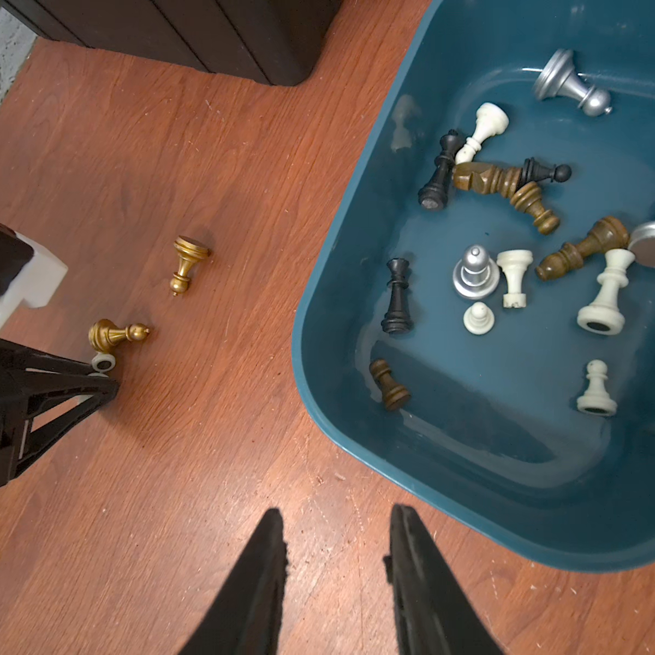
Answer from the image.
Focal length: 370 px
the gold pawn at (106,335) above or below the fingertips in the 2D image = Above.
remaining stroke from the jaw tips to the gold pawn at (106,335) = 18.5 cm.
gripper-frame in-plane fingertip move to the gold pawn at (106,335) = Left 18.6 cm / down 4.6 cm.
